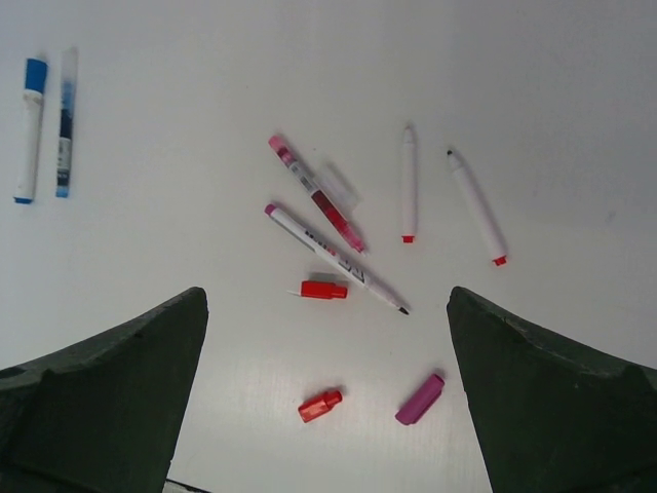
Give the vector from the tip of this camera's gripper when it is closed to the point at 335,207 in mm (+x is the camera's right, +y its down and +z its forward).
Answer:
(4, -46, 154)

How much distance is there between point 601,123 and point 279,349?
27.5 centimetres

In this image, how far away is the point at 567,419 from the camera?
0.075m

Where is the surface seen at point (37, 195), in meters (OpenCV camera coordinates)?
(-0.298, -0.051, 0.402)

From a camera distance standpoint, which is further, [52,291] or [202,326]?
[52,291]

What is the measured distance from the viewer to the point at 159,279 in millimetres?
355

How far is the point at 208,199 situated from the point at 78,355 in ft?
0.879

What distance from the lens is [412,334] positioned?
28.7 centimetres

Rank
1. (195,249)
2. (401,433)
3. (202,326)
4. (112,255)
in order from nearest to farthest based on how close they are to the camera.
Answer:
(202,326) < (401,433) < (195,249) < (112,255)

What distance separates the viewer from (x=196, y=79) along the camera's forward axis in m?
0.347

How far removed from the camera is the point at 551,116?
0.263 meters

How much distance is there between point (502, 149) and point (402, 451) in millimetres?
224

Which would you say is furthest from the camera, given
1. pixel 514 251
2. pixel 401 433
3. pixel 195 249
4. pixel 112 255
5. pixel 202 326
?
pixel 112 255

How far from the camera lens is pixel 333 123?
30.9 cm

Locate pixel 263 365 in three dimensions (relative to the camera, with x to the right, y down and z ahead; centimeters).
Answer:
(-5.5, 9.6, 32.3)

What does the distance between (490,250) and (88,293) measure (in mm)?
358

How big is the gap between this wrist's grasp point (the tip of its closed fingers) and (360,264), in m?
0.152

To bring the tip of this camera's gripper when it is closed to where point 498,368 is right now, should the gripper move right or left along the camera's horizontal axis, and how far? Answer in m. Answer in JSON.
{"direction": "right", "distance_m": 0.046}

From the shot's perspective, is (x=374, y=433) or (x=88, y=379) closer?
(x=88, y=379)

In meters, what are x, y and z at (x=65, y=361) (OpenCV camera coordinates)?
(-0.055, 0.024, 0.083)

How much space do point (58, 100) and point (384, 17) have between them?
329mm

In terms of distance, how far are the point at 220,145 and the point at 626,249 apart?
306mm

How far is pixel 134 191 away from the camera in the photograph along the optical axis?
36.5 centimetres

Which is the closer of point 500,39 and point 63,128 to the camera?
point 500,39

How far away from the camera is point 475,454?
0.895 feet

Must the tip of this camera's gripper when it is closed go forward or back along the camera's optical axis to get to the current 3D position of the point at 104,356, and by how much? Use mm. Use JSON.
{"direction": "back", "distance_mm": 65}

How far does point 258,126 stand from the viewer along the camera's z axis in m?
0.328
